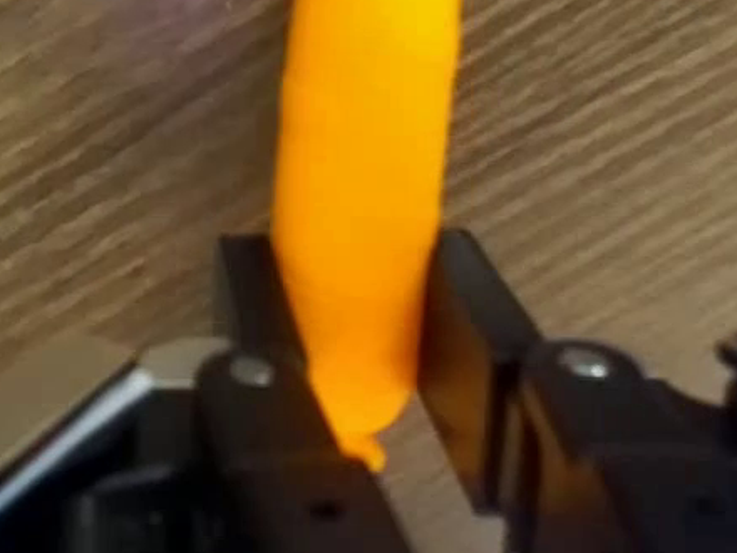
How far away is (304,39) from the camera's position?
0.160 metres

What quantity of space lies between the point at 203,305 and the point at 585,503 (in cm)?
9.7

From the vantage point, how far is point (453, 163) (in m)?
0.200

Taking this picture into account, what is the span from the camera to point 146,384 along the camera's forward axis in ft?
0.405

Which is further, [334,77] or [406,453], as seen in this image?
[406,453]

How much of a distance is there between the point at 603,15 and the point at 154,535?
0.115 metres

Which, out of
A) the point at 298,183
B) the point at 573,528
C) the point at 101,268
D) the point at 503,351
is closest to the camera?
the point at 573,528

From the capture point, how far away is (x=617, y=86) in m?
0.201

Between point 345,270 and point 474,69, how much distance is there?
0.050 metres

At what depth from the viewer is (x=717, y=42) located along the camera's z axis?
0.664ft

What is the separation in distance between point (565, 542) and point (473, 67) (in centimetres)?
9.4

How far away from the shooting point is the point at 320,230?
0.531 ft

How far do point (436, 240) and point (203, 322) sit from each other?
0.160 feet

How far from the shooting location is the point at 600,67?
7.88 inches

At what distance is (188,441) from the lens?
0.415 feet

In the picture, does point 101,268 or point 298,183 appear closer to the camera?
point 298,183

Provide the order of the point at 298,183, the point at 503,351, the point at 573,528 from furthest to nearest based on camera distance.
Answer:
the point at 298,183 → the point at 503,351 → the point at 573,528

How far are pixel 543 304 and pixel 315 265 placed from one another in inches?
2.31

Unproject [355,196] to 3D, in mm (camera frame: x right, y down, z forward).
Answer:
(-2, -10, 161)

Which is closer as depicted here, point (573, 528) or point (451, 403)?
point (573, 528)

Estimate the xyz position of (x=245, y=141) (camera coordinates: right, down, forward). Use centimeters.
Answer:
(-1.9, -2.1, 19.3)

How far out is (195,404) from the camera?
0.126 m

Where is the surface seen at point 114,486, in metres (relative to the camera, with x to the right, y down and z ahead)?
(-0.025, 0.021, 0.119)
